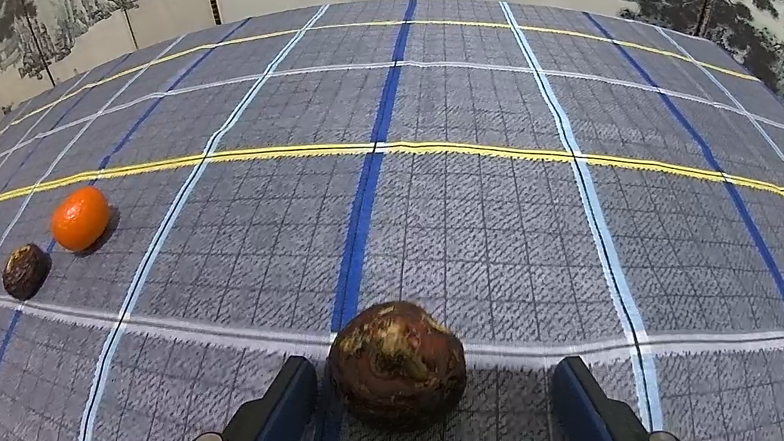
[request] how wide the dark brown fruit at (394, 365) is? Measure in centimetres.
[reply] 3.8 cm
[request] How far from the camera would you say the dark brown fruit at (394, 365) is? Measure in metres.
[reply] 0.099 m
